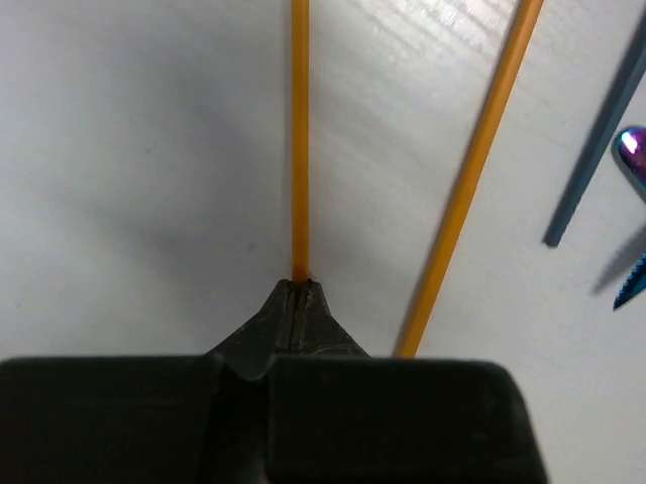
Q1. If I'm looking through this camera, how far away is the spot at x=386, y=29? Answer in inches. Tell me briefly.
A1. 4.2 inches.

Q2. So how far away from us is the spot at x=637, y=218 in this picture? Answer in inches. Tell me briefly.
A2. Somewhere near 5.5 inches.

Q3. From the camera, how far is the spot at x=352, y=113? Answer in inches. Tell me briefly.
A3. Depth: 4.7 inches.

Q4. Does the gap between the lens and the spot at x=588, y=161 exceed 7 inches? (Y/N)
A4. N

